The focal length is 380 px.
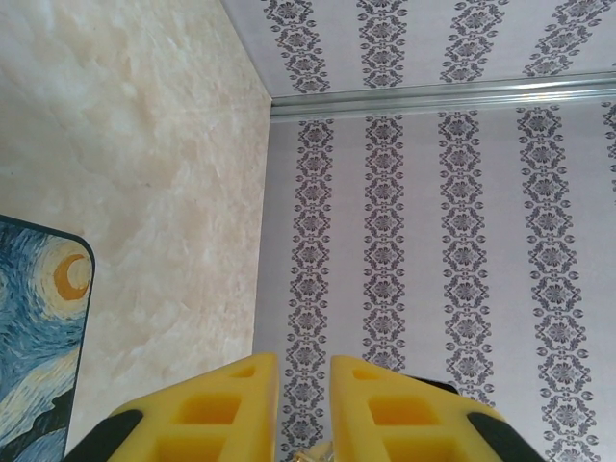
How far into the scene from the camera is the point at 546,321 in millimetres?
590

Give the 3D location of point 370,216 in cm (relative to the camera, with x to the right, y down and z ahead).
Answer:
(12.5, -3.3, 69.2)

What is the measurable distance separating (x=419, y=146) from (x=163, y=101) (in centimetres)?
49.3

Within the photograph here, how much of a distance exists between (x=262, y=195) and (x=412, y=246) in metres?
0.276

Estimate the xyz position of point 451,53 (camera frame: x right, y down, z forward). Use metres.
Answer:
(0.246, -0.296, 0.615)

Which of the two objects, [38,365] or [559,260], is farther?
[559,260]

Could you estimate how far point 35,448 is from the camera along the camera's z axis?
14.3cm

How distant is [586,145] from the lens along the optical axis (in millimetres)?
637

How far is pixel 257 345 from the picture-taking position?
67.7cm

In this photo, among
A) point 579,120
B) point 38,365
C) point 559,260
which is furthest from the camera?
point 579,120

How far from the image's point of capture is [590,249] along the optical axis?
59.9cm

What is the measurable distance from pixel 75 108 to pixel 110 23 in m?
0.083

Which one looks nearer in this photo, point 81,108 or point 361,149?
point 81,108

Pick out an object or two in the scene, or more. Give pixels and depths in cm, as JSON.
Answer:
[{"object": "box", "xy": [38, 327], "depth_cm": 14.4}]

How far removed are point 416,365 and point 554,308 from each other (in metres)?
0.235

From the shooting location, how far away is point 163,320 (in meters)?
0.358

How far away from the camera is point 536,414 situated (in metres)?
0.565

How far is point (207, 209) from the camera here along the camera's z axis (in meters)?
0.450
